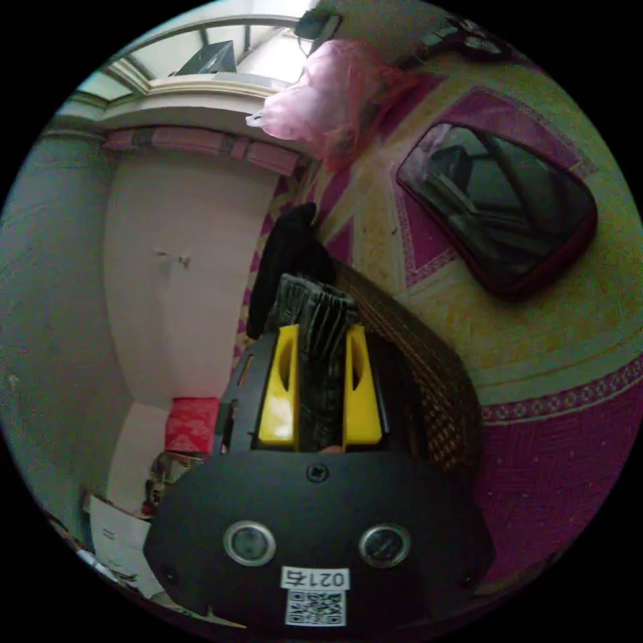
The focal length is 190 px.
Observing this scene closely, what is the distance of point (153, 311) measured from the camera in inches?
86.16

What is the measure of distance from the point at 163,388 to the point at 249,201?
3.720 meters

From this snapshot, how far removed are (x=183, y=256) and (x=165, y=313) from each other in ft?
3.047

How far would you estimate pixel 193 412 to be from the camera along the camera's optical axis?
2978 mm

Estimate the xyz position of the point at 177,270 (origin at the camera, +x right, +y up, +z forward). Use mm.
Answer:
(-1962, 746, 2062)

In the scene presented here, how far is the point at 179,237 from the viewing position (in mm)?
1860

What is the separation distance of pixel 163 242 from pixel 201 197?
766 millimetres

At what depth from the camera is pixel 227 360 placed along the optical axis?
2993 mm

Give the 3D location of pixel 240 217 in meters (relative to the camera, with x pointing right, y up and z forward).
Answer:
(-1.020, 1.343, 2.000)

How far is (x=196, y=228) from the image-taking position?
74.34 inches

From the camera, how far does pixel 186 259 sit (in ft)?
6.667

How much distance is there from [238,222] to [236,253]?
40.7cm

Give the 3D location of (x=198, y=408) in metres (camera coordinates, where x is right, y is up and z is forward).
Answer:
(-2.453, -1.604, 3.077)

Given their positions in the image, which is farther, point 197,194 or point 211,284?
point 211,284

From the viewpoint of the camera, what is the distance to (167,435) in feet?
8.046

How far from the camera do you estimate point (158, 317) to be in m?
2.264

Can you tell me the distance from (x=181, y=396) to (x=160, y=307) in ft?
6.466

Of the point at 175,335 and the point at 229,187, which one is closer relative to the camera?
the point at 229,187

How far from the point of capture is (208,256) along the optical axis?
2.119m

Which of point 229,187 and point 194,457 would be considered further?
point 194,457

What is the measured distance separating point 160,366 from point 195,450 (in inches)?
64.19
